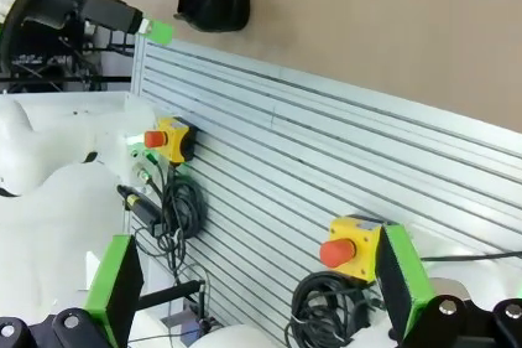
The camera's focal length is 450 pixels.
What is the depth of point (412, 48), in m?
0.448
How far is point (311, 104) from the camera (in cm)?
73.0
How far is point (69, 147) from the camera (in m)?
0.914
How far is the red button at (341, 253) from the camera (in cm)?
60.9
